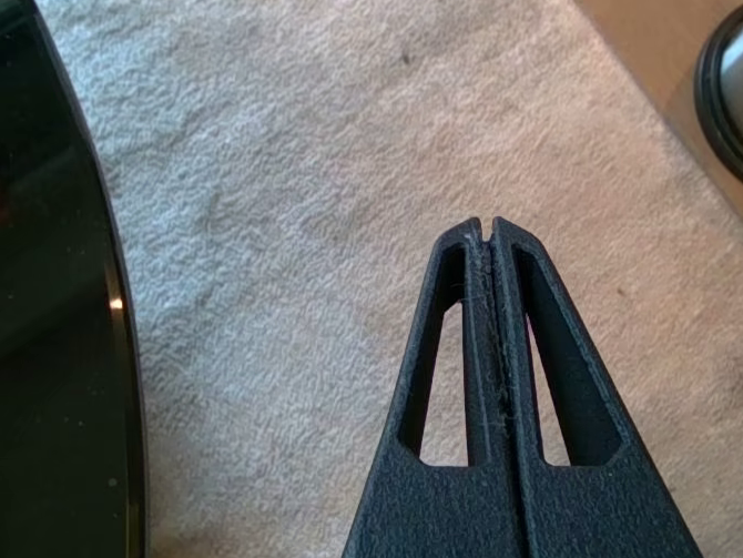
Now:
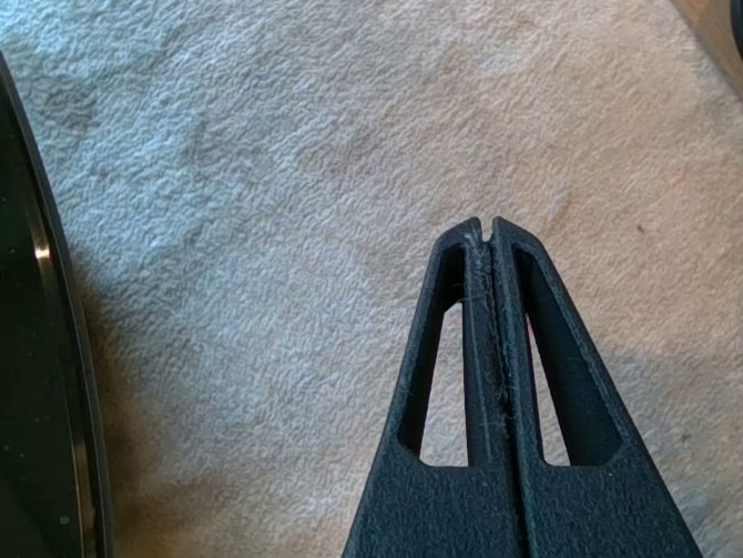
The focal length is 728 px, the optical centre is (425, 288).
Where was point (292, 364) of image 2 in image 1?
[293, 419]
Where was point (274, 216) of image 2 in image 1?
[280, 280]
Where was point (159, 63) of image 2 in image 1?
[178, 142]
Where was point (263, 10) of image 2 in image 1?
[274, 96]
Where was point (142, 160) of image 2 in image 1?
[159, 228]
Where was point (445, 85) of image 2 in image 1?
[438, 162]
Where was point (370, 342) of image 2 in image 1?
[369, 398]
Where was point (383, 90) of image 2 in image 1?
[382, 166]
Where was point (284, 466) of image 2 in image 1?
[283, 519]
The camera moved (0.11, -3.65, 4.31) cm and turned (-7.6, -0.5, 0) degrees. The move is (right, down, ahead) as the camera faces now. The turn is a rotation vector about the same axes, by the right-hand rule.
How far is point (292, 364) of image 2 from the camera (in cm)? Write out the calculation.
In image 1: (293, 419)
Lens distortion: small
With the camera's turn undone = (293, 419) rotated by (7.6, 0.5, 0) degrees = (301, 321)
Disparity in y = 321 - 364 = -43 px
Pixels from centre = 321 - 288 = 33 px
Depth = (focal length * move down - pixels from centre * move ahead) / disparity = (728 * (-3.65) - 33 * 4.31) / (-43) = (-2657.2 - 142.23) / (-43) = -2799.43 / (-43) = 65.1 cm
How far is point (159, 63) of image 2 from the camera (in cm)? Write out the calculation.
In image 1: (178, 142)
Lens distortion: small
With the camera's turn undone = (178, 142) rotated by (7.6, 0.5, 0) degrees = (176, 39)
Disparity in y = 39 - 63 = -24 px
Pixels from centre = 39 - 288 = -249 px
Depth = (focal length * move down - pixels from centre * move ahead) / disparity = (728 * (-3.65) - (-249) * 4.31) / (-24) = (-2657.2 - (-1073.19)) / (-24) = -1584.01 / (-24) = 66.0 cm
